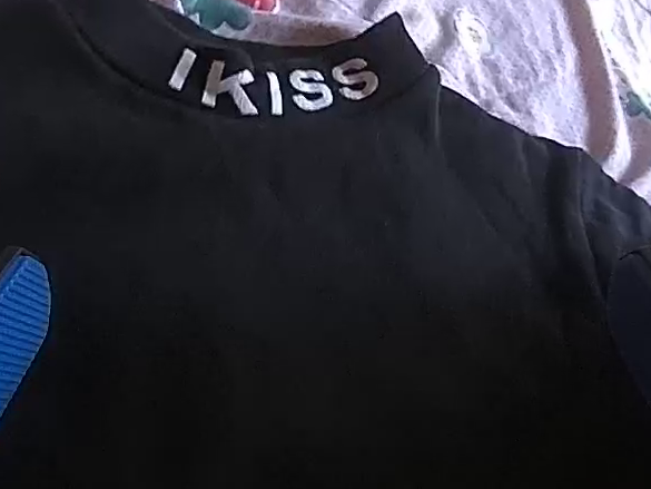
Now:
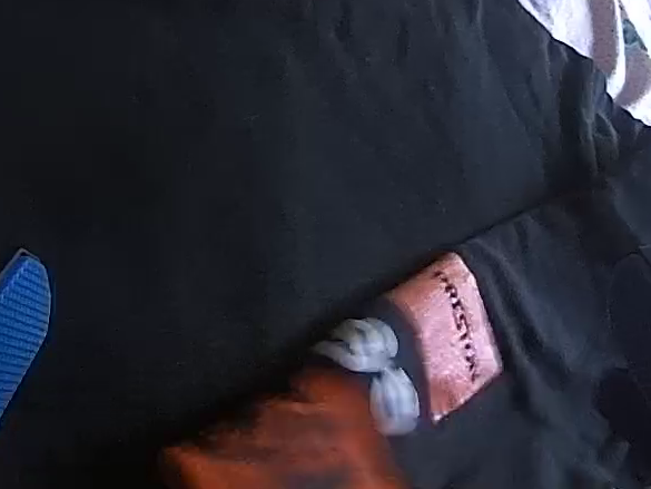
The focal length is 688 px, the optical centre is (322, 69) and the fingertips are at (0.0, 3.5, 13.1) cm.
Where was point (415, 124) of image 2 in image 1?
[365, 257]
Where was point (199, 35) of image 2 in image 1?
[130, 215]
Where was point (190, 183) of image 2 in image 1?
[131, 341]
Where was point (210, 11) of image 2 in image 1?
[138, 194]
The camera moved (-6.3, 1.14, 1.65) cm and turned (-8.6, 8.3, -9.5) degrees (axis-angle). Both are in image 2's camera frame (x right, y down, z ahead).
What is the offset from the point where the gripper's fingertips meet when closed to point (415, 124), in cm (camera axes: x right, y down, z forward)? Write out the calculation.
In image 1: (365, 257)
Lens distortion: small
With the camera's turn undone = (365, 257) rotated by (8.6, -8.3, 9.5) degrees = (243, 147)
Shift in x = 243 − 415 = -172 px
Pixels from centre = 243 − 322 = -79 px
Depth = (focal length × move right − pixels from centre × move ahead) / shift = (688 × (-6.3) − (-79) × 1.65) / (-172) = (-4334.4 − (-130.35)) / (-172) = -4204.05 / (-172) = 24.4 cm
Right of the camera = (x − centre x) × depth / focal length = (415 − 322) × 24.4 / 688 = 3.3 cm
Down from the camera = (y − centre y) × depth / focal length = (124 − 69) × 24.4 / 688 = 2.0 cm
From the fingertips = (right, down, depth) − fingertips = (3.3, 2.0, 24.4) − (0.0, 3.5, 13.1) = (3.3, -1.5, 11.3) cm
Would the fingertips close on that exact spot? no
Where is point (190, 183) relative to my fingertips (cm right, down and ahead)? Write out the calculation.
In image 1: (131, 341)
Lens distortion: too large to triangulate
Estimated depth ≈ 16.7 cm
Right of the camera = (x − centre x) × depth / focal length = (190 − 322) × 16.7 / 688 = -3.2 cm
Down from the camera = (y − centre y) × depth / focal length = (183 − 69) × 16.7 / 688 = 2.8 cm
From the fingertips = (right, down, depth) − fingertips = (-3.2, 2.8, 16.7) − (0.0, 3.5, 13.1) = (-3.2, -0.7, 3.6) cm
Would the fingertips close on that exact spot? no
